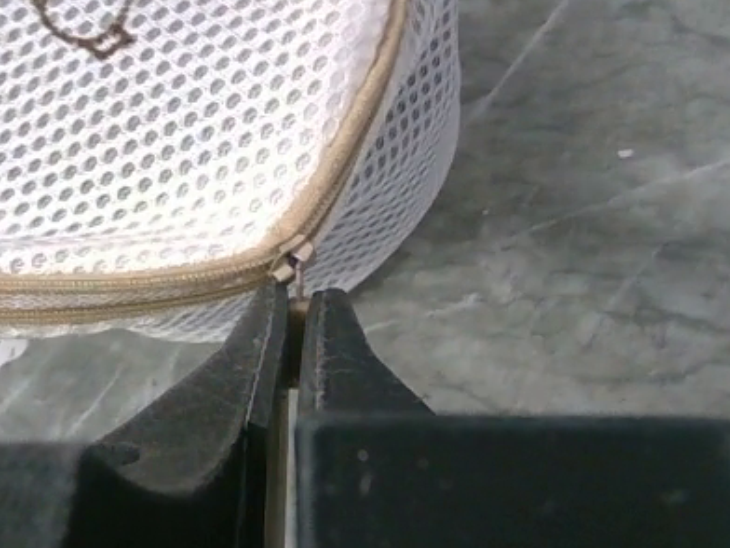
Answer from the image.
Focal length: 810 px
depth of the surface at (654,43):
26 cm
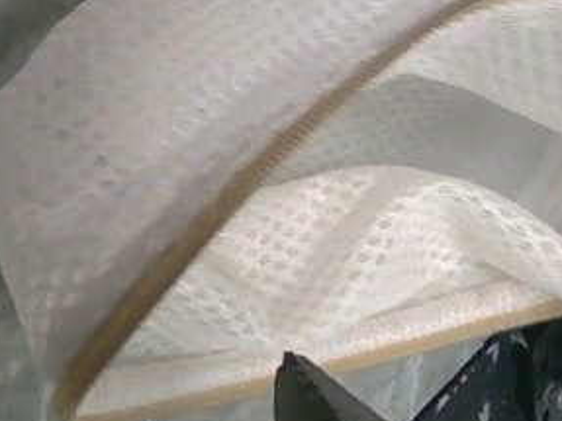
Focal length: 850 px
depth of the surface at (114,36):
18 cm
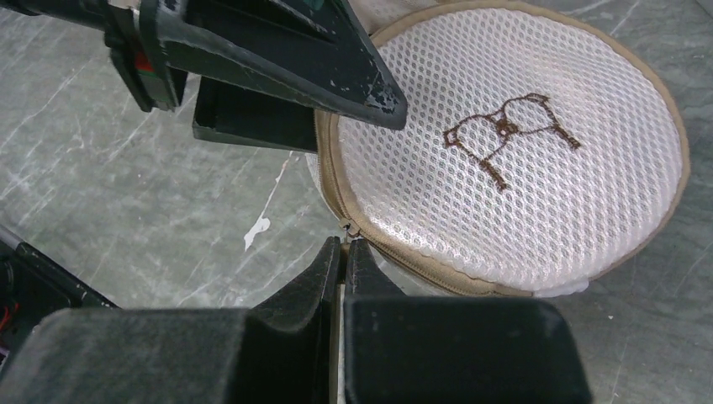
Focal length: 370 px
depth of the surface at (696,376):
22 cm
